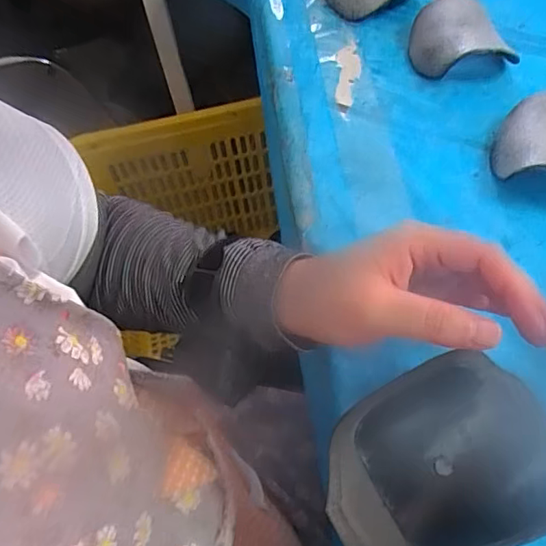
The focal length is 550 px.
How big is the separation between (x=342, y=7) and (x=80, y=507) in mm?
521

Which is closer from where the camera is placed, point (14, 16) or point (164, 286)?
point (164, 286)

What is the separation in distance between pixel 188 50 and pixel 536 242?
1.354 meters

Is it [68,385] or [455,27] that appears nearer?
[68,385]

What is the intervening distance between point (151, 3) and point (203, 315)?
0.729m

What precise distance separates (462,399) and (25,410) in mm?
235

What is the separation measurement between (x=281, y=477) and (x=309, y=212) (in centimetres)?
26.4

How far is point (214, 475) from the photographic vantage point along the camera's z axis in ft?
1.328

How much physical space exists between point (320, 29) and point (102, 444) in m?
0.464

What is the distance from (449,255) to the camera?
10.64 inches

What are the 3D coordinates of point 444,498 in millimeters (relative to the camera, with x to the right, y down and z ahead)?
(95, 123, 306)

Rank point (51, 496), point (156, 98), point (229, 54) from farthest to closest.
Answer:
point (229, 54)
point (156, 98)
point (51, 496)

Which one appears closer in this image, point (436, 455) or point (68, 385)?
point (68, 385)

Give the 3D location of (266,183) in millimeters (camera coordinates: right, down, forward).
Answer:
(-13, -201, 1220)

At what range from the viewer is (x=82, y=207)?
371 millimetres

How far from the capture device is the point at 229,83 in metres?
1.566

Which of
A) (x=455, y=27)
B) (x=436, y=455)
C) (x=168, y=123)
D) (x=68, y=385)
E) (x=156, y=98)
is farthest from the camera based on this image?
(x=156, y=98)

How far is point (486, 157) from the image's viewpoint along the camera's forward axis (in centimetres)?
45.0

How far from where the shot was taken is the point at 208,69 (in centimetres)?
155.4

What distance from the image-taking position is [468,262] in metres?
0.267

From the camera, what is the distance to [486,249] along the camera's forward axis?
260mm

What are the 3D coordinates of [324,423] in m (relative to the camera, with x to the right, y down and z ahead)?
(0.055, 0.158, 0.588)

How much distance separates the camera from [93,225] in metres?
0.384
